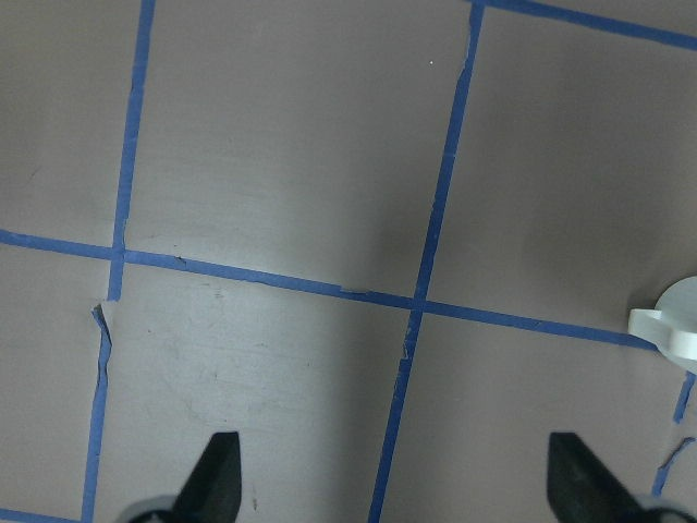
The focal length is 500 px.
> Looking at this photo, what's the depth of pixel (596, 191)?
Roughly 39.9 centimetres.
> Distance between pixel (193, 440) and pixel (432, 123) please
roughly 32.1 centimetres
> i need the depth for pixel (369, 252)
Roughly 40.0 centimetres.
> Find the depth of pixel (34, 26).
The camera is 36.7 centimetres from pixel (34, 26).
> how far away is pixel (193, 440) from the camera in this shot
Maybe 41.8 centimetres.
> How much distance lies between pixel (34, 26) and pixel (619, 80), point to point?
Best guess: 43.9 centimetres.
